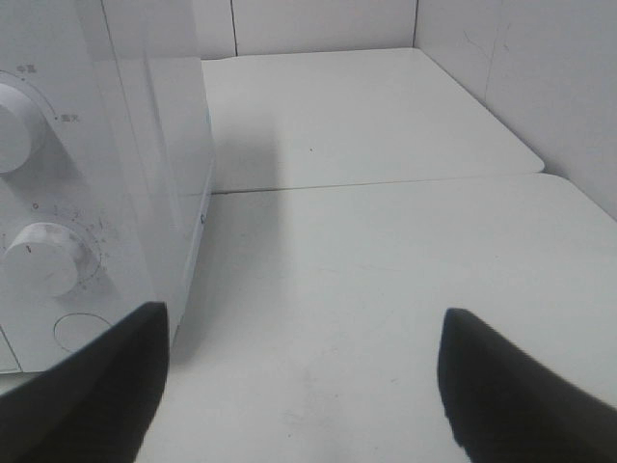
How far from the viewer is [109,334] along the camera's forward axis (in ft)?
0.311

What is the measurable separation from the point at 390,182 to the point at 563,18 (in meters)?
0.245

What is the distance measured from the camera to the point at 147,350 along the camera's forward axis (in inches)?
3.92

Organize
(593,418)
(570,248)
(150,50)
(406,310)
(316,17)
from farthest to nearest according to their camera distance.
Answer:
(316,17)
(570,248)
(406,310)
(150,50)
(593,418)

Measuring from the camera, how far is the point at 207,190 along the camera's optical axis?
19.39 inches

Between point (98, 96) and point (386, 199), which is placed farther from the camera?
point (386, 199)

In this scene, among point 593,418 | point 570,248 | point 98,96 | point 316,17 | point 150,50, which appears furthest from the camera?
point 316,17

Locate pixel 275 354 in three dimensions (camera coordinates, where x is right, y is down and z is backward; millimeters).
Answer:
(-23, 97, -332)

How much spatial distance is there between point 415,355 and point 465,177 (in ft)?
0.904

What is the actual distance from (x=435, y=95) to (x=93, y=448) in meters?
0.779

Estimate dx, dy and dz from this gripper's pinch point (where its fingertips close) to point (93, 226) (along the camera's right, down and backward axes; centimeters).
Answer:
(-11.3, -2.4, -13.4)

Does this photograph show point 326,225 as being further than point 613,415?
Yes

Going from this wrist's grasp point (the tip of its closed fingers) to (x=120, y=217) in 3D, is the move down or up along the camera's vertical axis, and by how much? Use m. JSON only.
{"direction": "up", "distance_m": 0.029}

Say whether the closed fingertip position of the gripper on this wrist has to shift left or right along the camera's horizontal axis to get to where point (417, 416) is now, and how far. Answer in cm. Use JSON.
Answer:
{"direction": "right", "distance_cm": 6.5}

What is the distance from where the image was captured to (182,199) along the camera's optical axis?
0.370m

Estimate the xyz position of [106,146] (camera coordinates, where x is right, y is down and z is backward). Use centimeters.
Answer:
(-9.7, -3.2, -23.4)

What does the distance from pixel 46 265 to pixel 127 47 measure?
121 mm

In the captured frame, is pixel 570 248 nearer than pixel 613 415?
No

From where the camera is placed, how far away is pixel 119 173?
0.242 m

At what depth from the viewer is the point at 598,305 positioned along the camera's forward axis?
1.212 ft

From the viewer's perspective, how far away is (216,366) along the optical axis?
0.324m

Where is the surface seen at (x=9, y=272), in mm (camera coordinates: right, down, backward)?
(-152, 30, -247)

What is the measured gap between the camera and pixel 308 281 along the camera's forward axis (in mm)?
398

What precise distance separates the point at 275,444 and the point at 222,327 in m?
0.102

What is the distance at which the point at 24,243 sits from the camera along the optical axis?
0.239 metres

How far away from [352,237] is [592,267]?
0.203m

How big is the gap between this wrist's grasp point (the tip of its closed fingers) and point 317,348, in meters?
0.225
